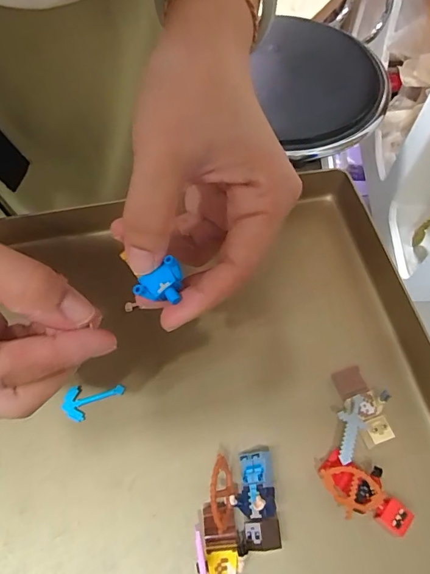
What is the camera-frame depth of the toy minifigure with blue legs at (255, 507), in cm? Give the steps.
Opposite edges: (246, 450), (258, 551)
True size parallel to the image plane ~ 5.0 cm
Apparent size = sqrt((258 - 246)**2 + (551 - 450)**2) = 102 px
Focal length ~ 410 px
Depth = focal length * true size / apparent size = 410 * 5.0 / 102 = 20.1 cm
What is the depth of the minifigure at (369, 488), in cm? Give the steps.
Opposite edges: (335, 448), (400, 536)
True size parallel to the image plane ~ 5.4 cm
Apparent size = sqrt((400 - 335)**2 + (536 - 448)**2) = 109 px
Depth = focal length * true size / apparent size = 410 * 5.4 / 109 = 20.3 cm
